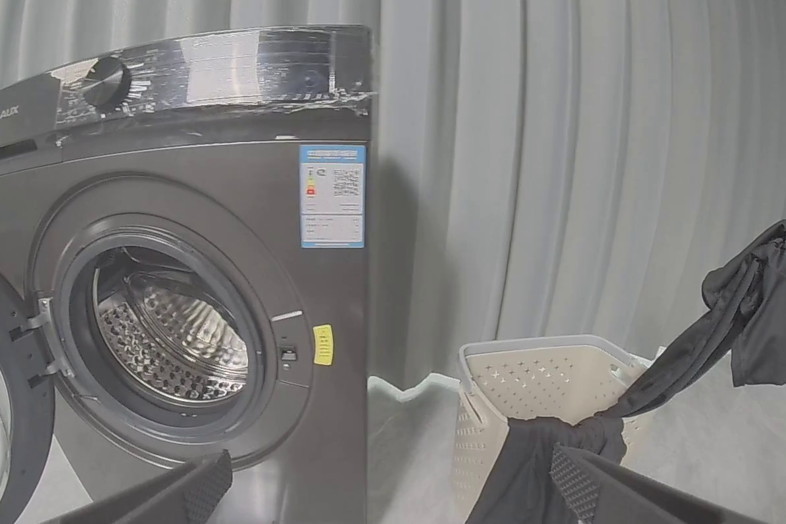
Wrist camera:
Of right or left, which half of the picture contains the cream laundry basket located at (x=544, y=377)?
Right

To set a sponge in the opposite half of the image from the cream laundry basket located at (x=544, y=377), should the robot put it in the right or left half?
Left

